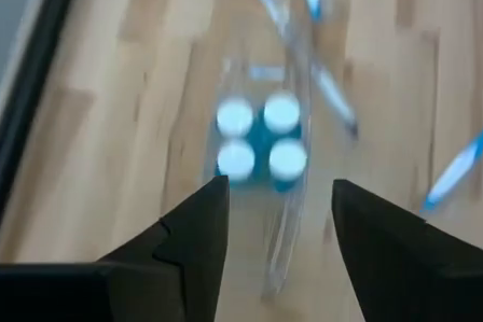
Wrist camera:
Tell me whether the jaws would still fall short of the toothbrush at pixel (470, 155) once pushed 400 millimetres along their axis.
no
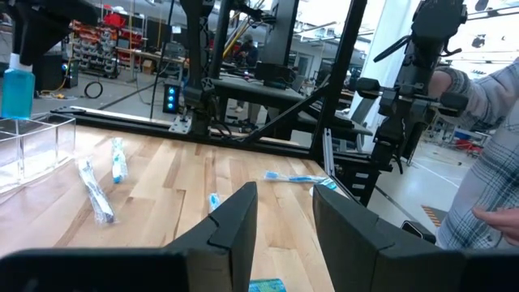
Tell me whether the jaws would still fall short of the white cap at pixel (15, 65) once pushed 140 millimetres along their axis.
yes
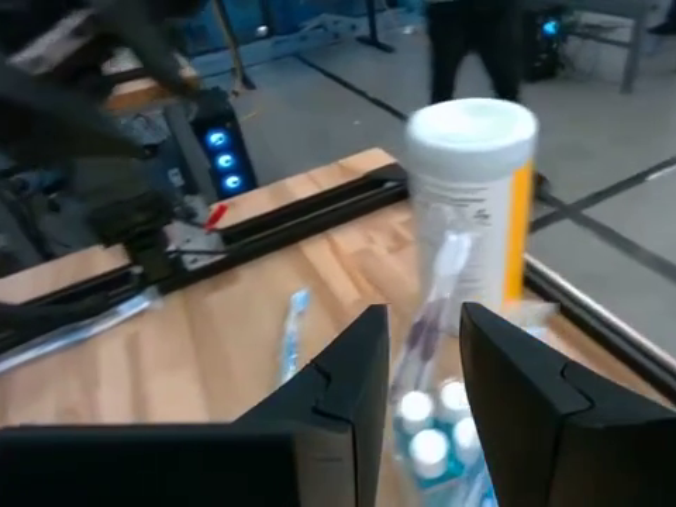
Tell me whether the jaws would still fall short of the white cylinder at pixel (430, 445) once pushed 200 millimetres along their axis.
no
